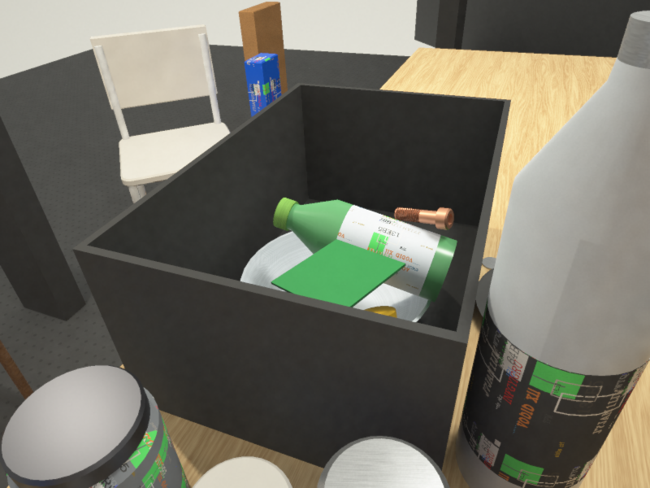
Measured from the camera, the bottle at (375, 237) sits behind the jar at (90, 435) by 16 centimetres.
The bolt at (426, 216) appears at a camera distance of 41 centimetres.
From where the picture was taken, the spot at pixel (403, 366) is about 26 centimetres away.
